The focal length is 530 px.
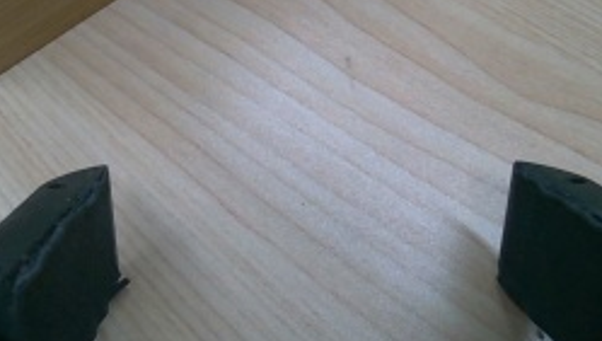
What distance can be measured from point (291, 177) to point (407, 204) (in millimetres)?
25

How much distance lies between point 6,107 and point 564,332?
0.387 ft

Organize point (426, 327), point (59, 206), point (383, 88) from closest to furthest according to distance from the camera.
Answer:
point (59, 206) < point (426, 327) < point (383, 88)

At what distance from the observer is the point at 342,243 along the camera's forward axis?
0.348ft

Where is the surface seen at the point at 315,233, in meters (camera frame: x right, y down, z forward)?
(0.003, 0.013, 0.107)

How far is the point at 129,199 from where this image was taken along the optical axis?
0.352 ft

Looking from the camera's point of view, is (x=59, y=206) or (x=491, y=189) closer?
(x=59, y=206)

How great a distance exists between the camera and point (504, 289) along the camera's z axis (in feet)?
0.339

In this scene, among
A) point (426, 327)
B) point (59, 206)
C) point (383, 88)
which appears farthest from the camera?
point (383, 88)

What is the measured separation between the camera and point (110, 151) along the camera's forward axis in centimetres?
11.3

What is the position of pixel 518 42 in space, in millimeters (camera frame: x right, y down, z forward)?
(54, -32, 134)

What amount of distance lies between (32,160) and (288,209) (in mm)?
57

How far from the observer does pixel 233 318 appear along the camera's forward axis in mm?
98

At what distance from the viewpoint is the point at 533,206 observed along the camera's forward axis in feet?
0.270

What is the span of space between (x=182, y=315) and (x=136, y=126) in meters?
0.044

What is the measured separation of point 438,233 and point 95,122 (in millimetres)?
78

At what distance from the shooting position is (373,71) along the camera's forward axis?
12.7 cm

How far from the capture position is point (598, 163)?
4.66 inches

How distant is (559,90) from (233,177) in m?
0.080

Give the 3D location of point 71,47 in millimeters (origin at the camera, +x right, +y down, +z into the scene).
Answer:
(-57, -30, 125)

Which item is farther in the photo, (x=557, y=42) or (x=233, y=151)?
(x=557, y=42)

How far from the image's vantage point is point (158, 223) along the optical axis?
0.105m

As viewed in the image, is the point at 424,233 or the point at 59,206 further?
the point at 424,233
